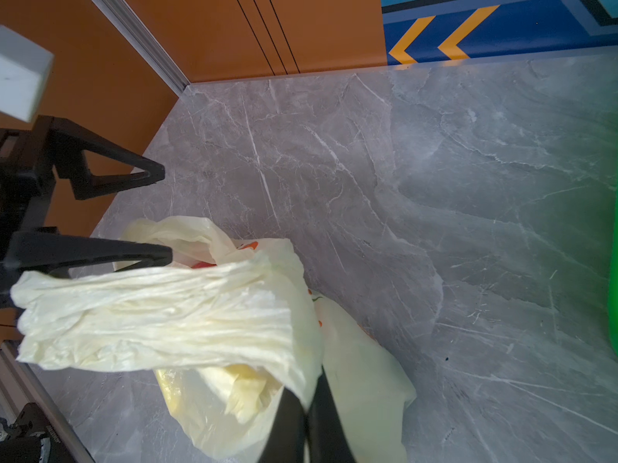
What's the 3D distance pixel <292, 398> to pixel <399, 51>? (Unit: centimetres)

The distance is about 55.3 centimetres.

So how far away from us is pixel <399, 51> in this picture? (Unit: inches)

18.3 inches from the camera.

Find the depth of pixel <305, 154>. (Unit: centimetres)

Somewhere near 45.6 centimetres.

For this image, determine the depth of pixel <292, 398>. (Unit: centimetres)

It's about 7.5 centimetres away.

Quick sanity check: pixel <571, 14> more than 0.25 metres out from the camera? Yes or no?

yes

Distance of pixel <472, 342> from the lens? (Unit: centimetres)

Depth: 26.7 centimetres.

